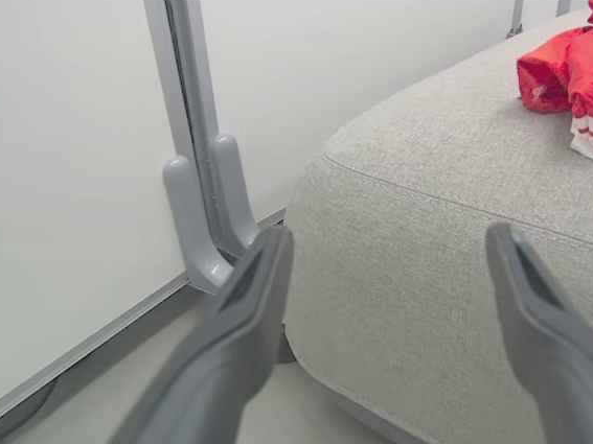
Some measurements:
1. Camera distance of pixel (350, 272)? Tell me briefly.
Depth: 40 cm.
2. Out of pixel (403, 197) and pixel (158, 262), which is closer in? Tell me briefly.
That's pixel (403, 197).
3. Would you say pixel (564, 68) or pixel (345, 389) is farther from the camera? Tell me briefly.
Pixel (345, 389) is deeper.
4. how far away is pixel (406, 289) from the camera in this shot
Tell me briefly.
It's roughly 37 cm from the lens.
